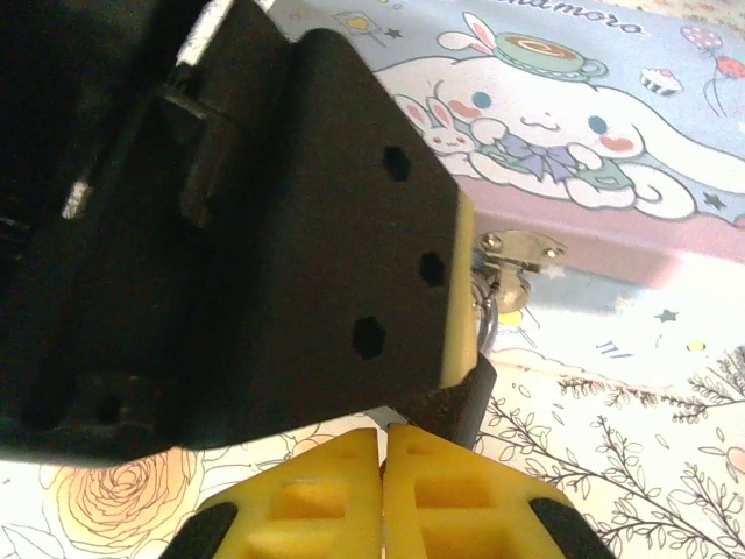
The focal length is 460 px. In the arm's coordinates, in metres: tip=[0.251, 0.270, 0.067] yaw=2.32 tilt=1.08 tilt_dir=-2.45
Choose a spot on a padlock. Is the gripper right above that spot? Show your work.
Padlock: at (466, 402)
Going straight down, the gripper lands at: (381, 452)
Error right in the picture ≈ 0.019 m
Error up in the picture ≈ 0.012 m
Picture right, in the arm's axes = (cos(yaw), sin(yaw)) = (cos(2.32), sin(2.32)) = (-0.681, 0.732)
Picture up, in the arm's axes = (-sin(yaw), cos(yaw)) = (-0.732, -0.681)
Move = error right × picture right + error up × picture up = 0.019 × (-0.681, 0.732) + 0.012 × (-0.732, -0.681) = (-0.022, 0.006) m
New position = tip + move = (0.251, 0.270) + (-0.022, 0.006) = (0.229, 0.276) m
Distance to move = √((-0.022)² + 0.006²) = 0.023 m
Lined up (within 0.02 m)? 0.023 ≥ 0.02, so no
